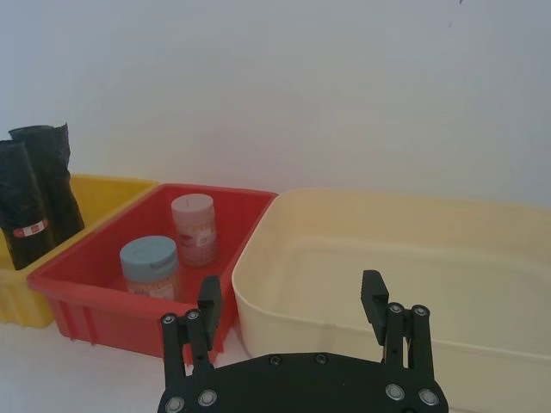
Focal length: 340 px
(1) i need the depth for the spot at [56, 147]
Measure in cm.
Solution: 39
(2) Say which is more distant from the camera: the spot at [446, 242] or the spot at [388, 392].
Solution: spot at [446, 242]
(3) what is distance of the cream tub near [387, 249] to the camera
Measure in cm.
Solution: 41
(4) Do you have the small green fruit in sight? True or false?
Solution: false
